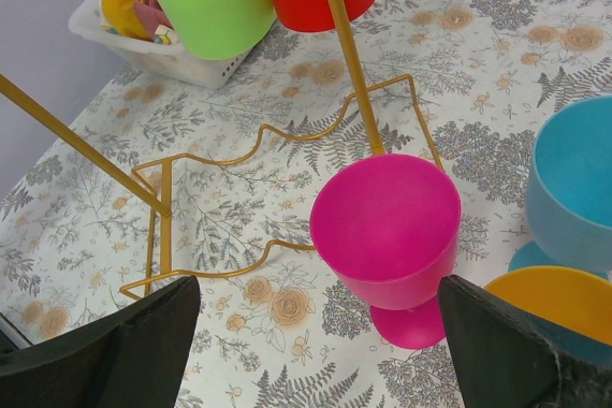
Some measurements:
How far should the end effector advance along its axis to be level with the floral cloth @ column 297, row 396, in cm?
4.3 cm
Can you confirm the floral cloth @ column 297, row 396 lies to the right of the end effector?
nope
